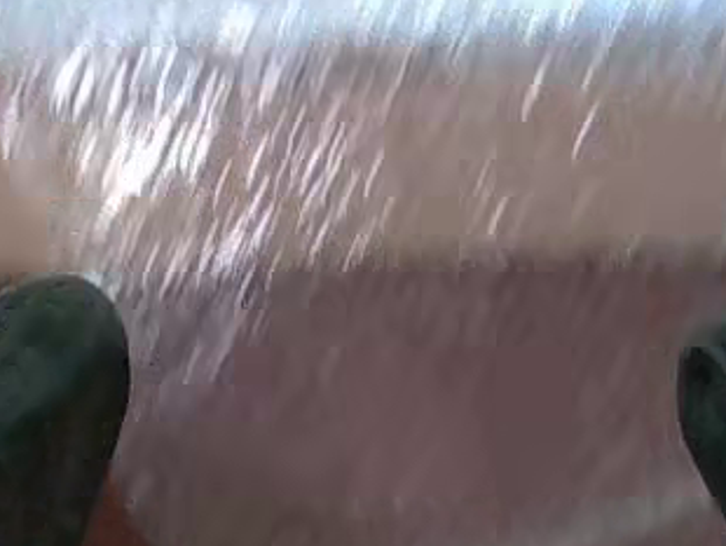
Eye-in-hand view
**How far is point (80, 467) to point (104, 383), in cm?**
1.0 cm.

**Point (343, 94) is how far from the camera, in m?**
0.275 m.

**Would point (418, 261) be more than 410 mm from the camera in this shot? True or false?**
False.

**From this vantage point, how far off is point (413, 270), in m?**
0.297 m.

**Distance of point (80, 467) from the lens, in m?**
0.089 m.

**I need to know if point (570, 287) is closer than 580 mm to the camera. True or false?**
True.

